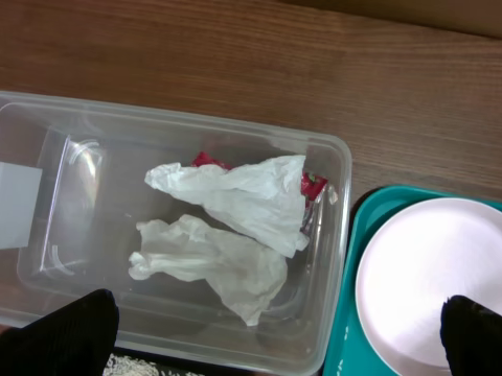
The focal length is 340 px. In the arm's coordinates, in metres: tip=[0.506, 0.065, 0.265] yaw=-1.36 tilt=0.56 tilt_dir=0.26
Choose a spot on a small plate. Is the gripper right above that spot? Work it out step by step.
Small plate: pixel (449, 250)
Where the gripper would land: (286, 250)
Offset right in the image ≈ 0.165 m
Offset up in the image ≈ 0.001 m
Image right, in the arm's axes = (cos(yaw), sin(yaw)) = (cos(-1.36), sin(-1.36)) = (0.209, -0.978)
Image up, in the arm's axes = (-sin(yaw), cos(yaw)) = (0.978, 0.209)
Move = offset right * image right + offset up * image up = 0.165 * (0.209, -0.978) + 0.001 * (0.978, 0.209) = (0.035, -0.161) m
New position = tip + move = (0.506, 0.065) + (0.035, -0.161) = (0.541, -0.096) m
Length of the move = sqrt(0.035^2 + (-0.161)^2) = 0.165 m
Lined up (within 0.02 m)? 0.165 >= 0.02, so no
